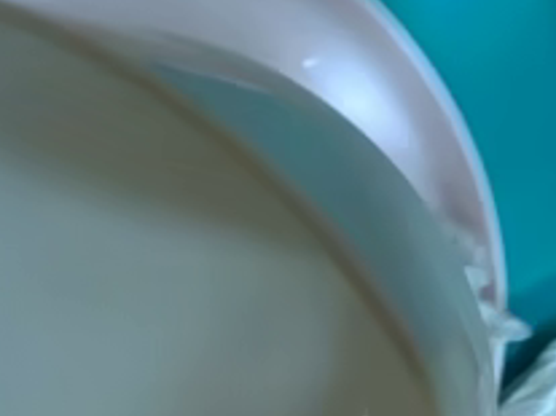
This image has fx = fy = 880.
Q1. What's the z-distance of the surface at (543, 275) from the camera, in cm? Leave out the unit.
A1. 20.4

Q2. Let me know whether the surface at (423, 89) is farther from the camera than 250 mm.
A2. No.

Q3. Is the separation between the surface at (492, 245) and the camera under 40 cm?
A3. Yes.

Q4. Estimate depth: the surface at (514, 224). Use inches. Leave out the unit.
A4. 7.9

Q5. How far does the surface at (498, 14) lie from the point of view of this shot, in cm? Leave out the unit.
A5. 19.0

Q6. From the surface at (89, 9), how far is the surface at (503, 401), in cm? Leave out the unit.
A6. 12.0

